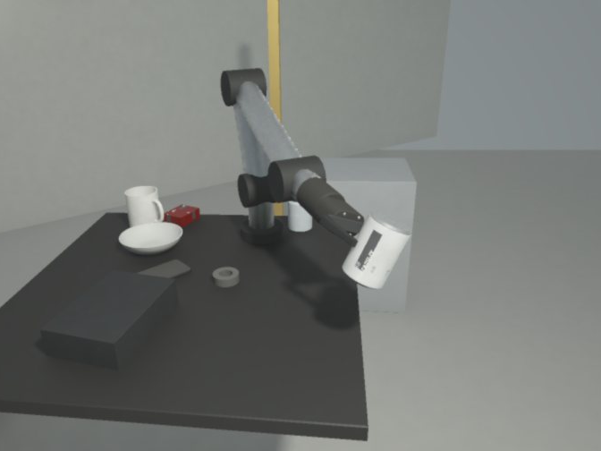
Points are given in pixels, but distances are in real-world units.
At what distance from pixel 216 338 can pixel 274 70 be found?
1865 mm

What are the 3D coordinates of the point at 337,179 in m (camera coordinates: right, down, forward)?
(0.179, -0.223, 2.434)

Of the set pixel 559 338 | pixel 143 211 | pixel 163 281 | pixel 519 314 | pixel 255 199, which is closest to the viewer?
pixel 163 281

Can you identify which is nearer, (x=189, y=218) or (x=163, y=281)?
(x=163, y=281)

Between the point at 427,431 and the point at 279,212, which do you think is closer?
the point at 427,431

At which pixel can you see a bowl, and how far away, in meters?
[151, 237], 1.327 meters

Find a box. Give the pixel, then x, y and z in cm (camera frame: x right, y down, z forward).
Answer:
(181,215), at (-34.1, -3.0, 141.5)

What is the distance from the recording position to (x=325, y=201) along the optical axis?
35.85 inches

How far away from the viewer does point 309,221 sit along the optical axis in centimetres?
137.0

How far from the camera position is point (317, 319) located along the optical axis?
0.992 metres

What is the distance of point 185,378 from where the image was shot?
826 mm

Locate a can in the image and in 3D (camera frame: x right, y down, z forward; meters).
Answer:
(376, 250), at (0.118, 0.038, 0.792)

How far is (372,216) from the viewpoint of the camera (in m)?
0.801

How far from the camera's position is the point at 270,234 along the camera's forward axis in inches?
50.91

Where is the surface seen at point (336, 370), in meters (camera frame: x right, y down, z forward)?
(0.061, 0.246, 0.851)

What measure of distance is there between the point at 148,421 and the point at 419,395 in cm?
157.7

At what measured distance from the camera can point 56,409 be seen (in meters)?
0.773

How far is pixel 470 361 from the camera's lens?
232.1 cm

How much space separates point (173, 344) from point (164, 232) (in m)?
0.491

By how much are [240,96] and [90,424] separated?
4.861 feet
